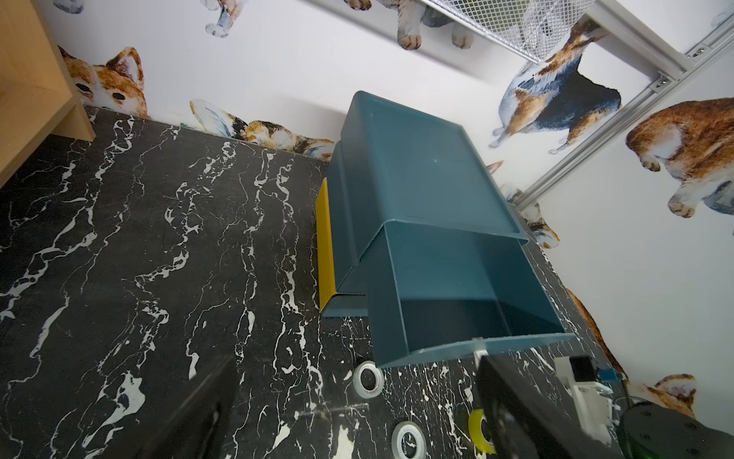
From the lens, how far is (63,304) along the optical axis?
0.282 metres

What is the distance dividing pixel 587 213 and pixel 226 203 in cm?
87.3

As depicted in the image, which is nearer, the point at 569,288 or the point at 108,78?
the point at 108,78

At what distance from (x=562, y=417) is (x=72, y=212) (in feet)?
1.670

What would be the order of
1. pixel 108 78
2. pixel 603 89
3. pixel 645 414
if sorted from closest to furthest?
pixel 645 414
pixel 108 78
pixel 603 89

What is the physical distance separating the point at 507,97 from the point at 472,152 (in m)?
0.306

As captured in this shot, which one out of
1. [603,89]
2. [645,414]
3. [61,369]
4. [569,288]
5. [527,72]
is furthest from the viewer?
[569,288]

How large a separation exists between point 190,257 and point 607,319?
90.5 cm

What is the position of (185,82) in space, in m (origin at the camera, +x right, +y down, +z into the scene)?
(-0.310, -0.237, 0.457)

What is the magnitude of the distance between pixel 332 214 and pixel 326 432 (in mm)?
257

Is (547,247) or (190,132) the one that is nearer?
(190,132)

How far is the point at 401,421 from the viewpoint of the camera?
346 millimetres

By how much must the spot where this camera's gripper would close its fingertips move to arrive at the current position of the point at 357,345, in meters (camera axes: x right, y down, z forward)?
(-0.003, 0.117, 0.283)

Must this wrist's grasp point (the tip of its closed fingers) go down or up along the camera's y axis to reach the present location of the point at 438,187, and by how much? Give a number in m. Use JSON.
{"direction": "up", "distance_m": 0.089}

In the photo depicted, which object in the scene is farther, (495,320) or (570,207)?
(570,207)

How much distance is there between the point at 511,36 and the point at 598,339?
27.65 inches

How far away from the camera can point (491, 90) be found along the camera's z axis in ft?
1.793

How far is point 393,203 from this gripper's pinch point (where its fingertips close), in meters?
0.162

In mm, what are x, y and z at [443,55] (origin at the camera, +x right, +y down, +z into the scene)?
(156, -294, 477)

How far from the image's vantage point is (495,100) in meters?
0.565

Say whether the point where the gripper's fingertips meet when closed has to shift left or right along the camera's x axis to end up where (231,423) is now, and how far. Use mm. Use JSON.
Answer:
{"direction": "left", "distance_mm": 139}

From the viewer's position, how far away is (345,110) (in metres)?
0.535

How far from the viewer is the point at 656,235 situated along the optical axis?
569mm

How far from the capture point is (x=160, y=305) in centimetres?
31.5

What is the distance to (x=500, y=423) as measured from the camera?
3.47 inches

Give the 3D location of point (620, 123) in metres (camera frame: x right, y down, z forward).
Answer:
(0.641, -0.230, 0.628)

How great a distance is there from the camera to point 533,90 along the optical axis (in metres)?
0.561
